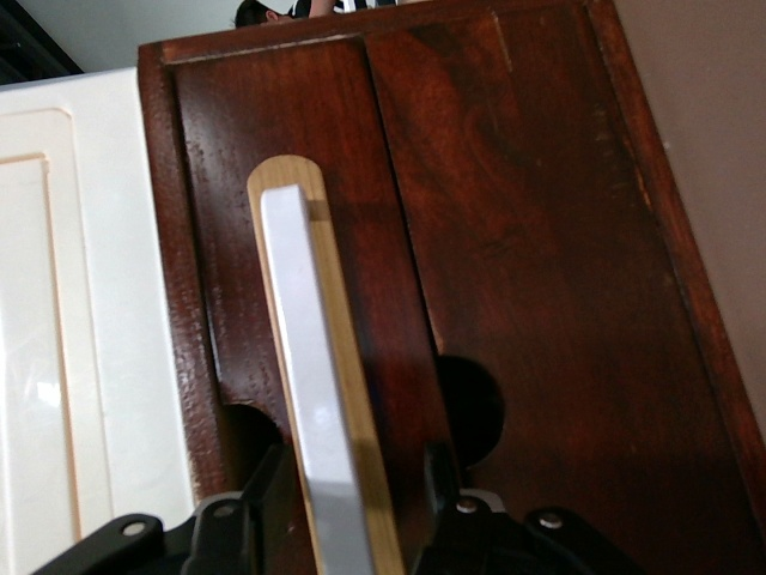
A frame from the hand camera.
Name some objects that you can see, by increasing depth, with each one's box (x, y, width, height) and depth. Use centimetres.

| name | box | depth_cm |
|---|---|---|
| white cabinet | [0, 69, 193, 506] | 16.7 |
| dark brown wooden cabinet | [140, 0, 626, 574] | 17.5 |

